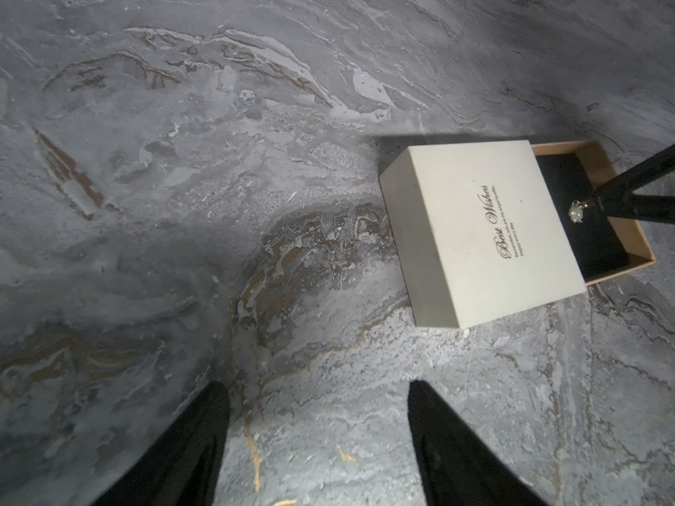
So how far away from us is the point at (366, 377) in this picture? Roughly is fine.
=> Roughly 16 cm.
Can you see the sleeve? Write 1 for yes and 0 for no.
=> 1
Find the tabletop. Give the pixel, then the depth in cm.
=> (139, 218), 14 cm
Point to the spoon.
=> I don't see the spoon anywhere in the frame.
